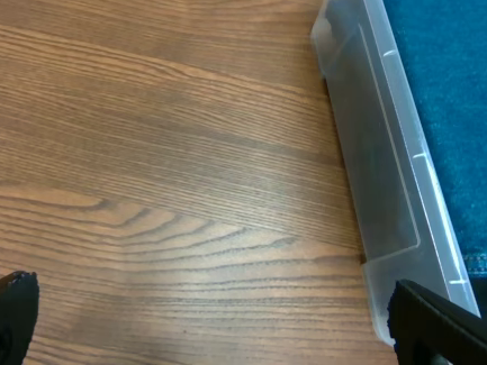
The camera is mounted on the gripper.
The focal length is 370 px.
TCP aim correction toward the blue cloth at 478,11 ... right 22 cm; up 5 cm
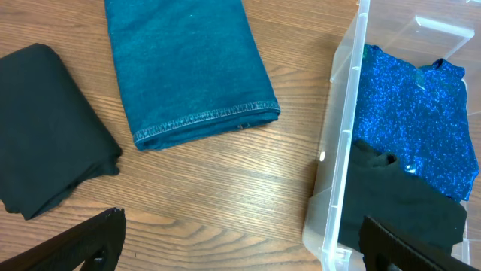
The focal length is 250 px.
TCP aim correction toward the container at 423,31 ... right 27 cm; up 5 cm
